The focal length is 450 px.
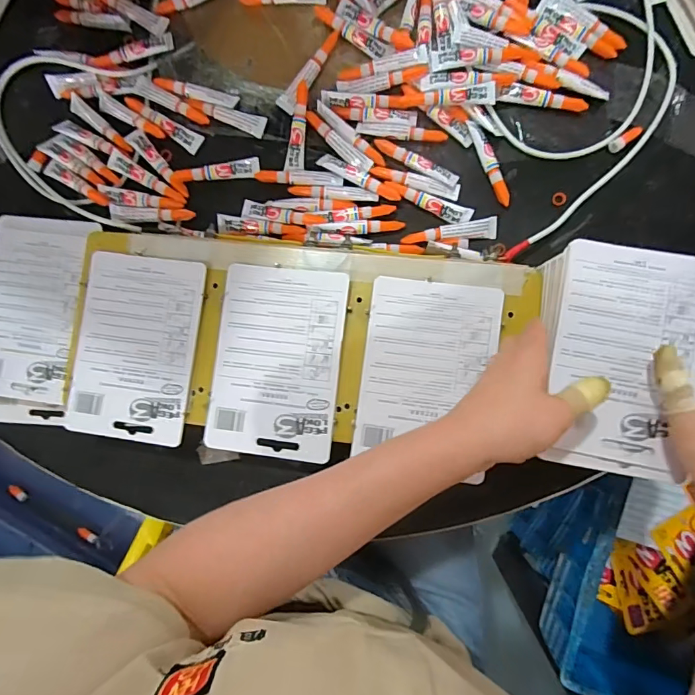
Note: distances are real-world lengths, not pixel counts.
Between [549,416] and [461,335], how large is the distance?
0.433 feet

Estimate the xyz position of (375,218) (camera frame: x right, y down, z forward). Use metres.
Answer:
(0.027, -0.123, 0.433)

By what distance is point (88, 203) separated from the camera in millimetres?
464

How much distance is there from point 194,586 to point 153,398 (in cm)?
20.2

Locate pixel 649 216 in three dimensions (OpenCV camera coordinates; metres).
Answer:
(0.282, -0.123, 0.425)

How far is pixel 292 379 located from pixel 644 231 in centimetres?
35.4

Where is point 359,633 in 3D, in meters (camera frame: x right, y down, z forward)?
(0.006, 0.149, 0.236)

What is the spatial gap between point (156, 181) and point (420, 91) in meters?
0.275

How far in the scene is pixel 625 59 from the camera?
432 mm

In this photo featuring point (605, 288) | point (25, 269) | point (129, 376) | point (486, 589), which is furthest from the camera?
point (486, 589)

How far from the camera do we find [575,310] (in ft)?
1.175

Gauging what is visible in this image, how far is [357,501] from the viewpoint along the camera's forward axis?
260 millimetres

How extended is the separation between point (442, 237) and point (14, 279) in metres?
0.423

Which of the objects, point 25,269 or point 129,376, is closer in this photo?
point 129,376

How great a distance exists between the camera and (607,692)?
1.811 ft

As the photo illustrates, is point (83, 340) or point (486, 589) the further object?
point (486, 589)

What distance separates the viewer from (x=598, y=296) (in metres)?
0.357

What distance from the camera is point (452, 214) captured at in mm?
429

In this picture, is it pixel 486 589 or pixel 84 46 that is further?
pixel 486 589

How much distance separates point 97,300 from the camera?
0.421 m

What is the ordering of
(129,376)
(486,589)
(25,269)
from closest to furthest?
1. (129,376)
2. (25,269)
3. (486,589)

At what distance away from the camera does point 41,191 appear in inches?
18.39

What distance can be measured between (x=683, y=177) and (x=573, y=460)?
0.290 meters
